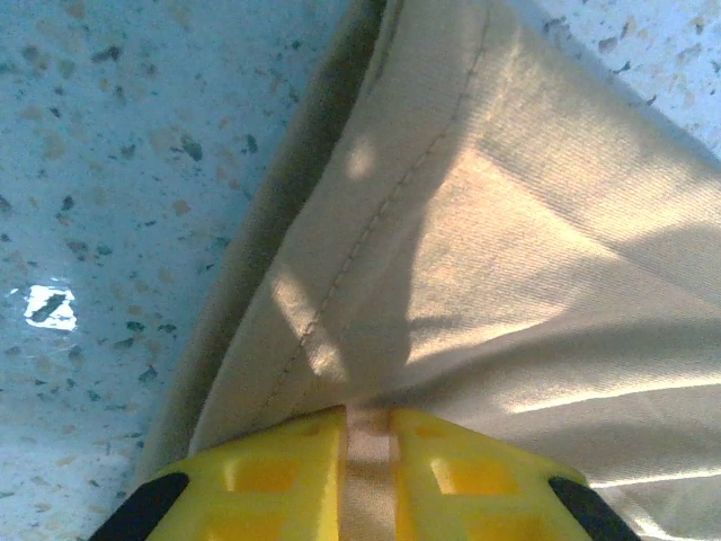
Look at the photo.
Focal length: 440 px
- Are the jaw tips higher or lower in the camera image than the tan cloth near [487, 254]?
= lower
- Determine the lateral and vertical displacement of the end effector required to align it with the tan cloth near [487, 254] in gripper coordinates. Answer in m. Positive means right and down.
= (0.022, -0.039)
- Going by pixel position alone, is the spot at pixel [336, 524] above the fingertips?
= no
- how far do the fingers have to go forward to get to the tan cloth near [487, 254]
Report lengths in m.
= 0.005
